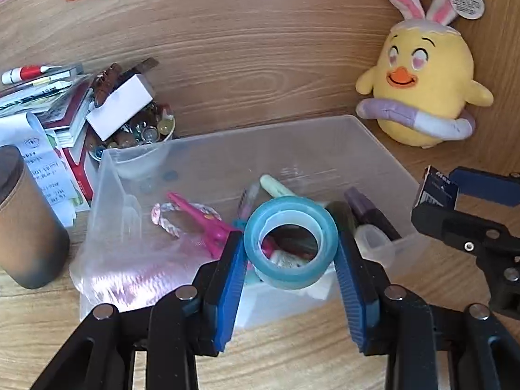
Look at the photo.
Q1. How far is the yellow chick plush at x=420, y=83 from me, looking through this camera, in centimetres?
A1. Around 31.9 centimetres.

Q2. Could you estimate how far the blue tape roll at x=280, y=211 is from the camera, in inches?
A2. Approximately 4.8 inches.

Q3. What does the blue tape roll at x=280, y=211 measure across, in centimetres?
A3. I'd put it at 3.8 centimetres.

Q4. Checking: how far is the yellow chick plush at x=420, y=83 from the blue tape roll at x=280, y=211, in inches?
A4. roughly 11.2 inches

